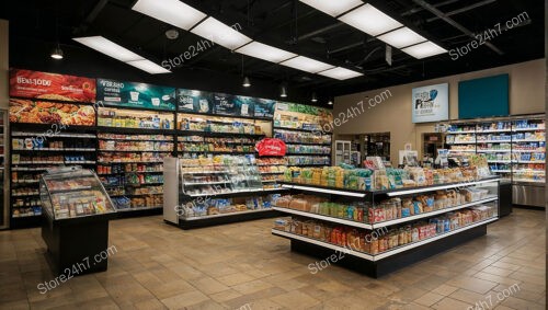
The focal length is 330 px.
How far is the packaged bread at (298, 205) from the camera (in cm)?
535.9
